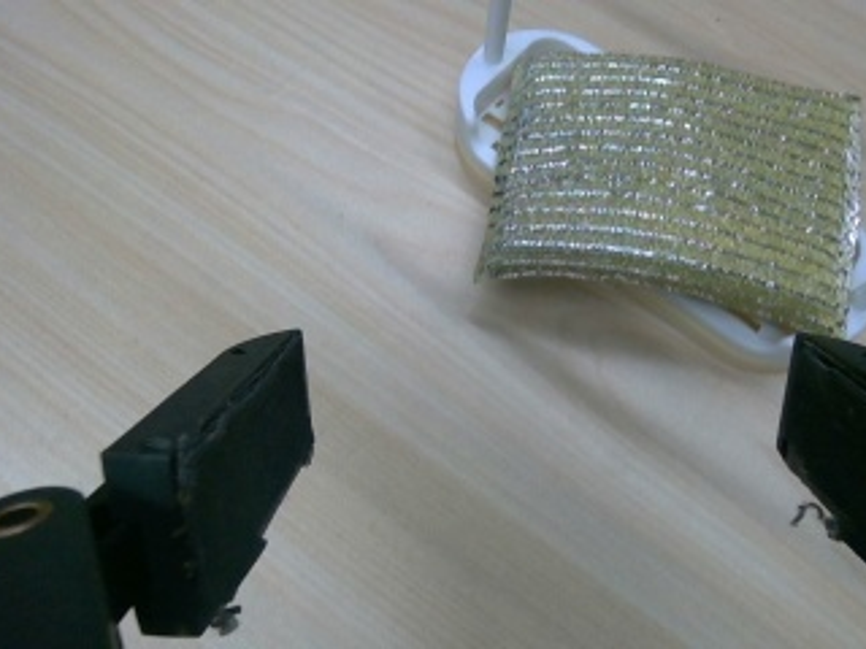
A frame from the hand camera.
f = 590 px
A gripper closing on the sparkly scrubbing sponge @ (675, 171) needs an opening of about 0.117 metres.
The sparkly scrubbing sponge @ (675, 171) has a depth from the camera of 0.187 metres.
